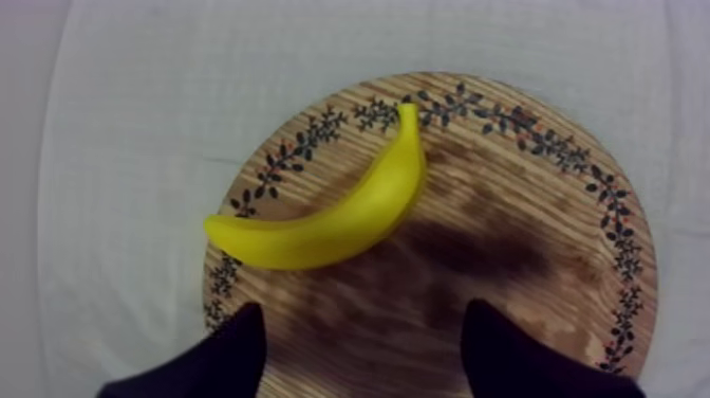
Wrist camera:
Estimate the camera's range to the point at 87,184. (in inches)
14.0 inches.
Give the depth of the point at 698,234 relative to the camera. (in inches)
8.7 inches.
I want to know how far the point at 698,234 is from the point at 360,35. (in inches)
11.6 inches.
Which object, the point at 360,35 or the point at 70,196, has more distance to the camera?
The point at 70,196.
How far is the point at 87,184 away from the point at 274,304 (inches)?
9.5 inches.
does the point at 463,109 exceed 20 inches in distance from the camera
No.
